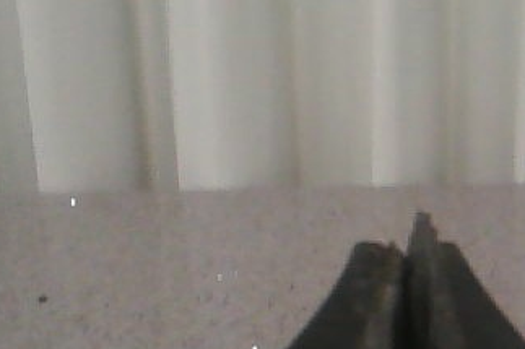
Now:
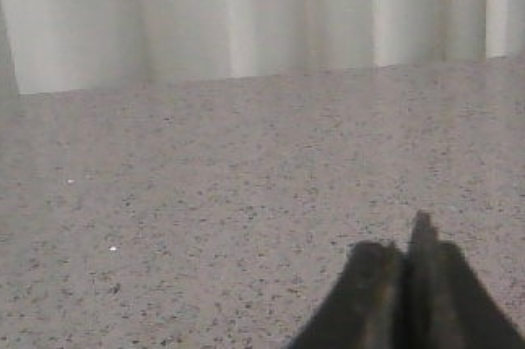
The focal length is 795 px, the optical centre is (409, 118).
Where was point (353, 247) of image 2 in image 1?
out of view
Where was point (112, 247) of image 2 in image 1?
[257, 347]
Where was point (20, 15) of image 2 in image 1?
[191, 117]
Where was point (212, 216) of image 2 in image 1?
hidden
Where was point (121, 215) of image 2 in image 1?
[266, 314]
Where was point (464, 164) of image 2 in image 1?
out of view
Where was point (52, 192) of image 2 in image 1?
[205, 286]
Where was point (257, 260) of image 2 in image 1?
out of view
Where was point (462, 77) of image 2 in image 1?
out of view
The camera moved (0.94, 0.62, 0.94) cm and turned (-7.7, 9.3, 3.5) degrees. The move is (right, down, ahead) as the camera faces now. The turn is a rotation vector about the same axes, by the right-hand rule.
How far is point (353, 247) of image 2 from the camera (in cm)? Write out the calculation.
Match in image 1: out of view, so can't triangulate
Depth by eye: about 43.8 cm
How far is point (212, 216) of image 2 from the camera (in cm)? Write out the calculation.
Match in image 1: hidden, so can't triangulate
Depth by eye: about 49.3 cm
